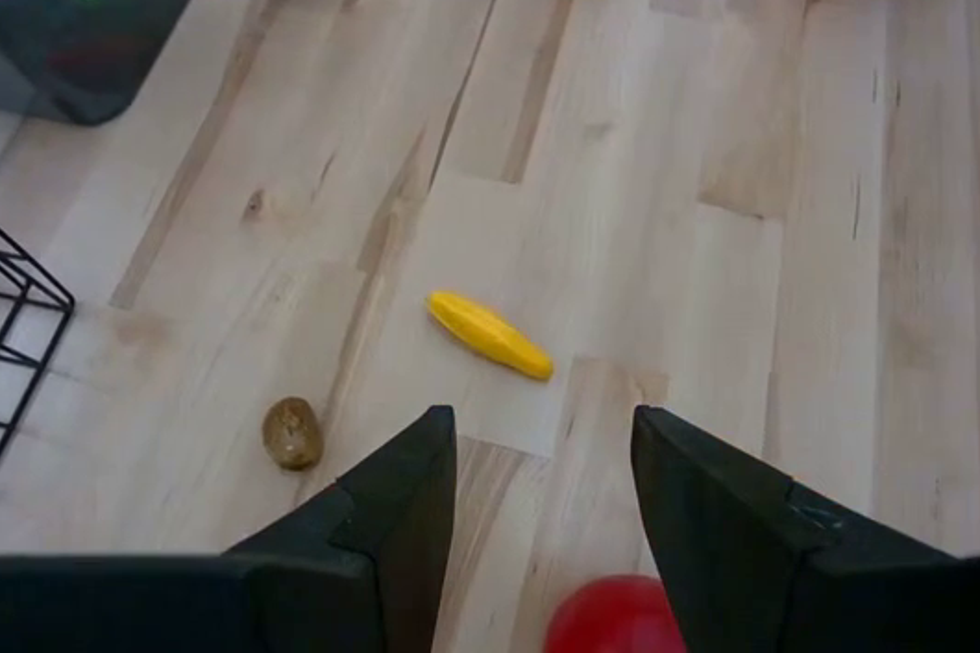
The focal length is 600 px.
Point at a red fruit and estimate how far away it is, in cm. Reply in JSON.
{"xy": [611, 618], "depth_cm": 19.5}
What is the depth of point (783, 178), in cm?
30.2
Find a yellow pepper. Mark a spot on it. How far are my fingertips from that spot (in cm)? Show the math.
Where the fingertips would meet: at (547, 430), depth ≈ 11.0 cm
Yellow pepper: at (463, 317), depth ≈ 26.1 cm
Forward = object depth − fingertip depth = 26.1 − 11.0 = 15.1 cm
Right of the fingertips ≈ -2.2 cm
Down from the fingertips ≈ -2.3 cm
Straight-line distance = √(forward² + right² + down²) = √(15.1² + (-2.2)² + (-2.3)²) = 15.4 cm
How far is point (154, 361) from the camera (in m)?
0.27
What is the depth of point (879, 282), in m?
0.28
